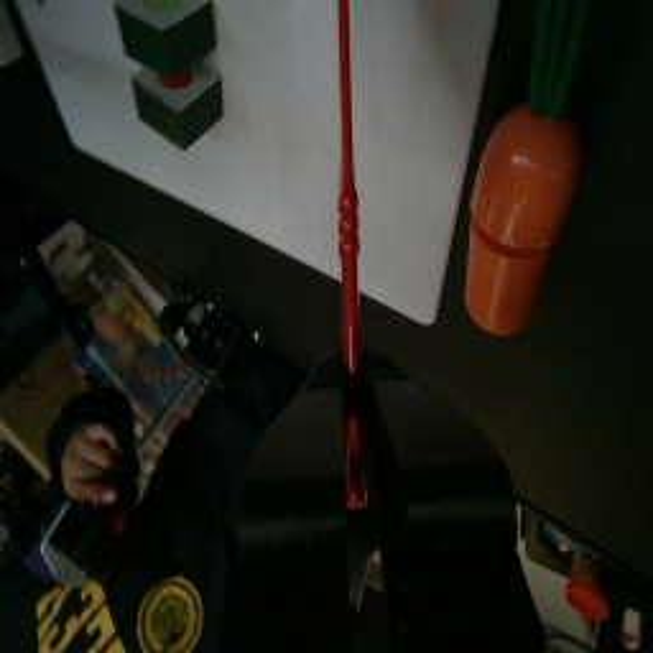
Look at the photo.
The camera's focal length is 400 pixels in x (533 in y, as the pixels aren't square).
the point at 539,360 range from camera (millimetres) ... 233
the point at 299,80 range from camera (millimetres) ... 211
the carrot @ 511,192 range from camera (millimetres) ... 160
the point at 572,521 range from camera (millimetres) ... 315
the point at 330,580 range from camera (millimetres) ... 70
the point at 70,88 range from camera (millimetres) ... 339
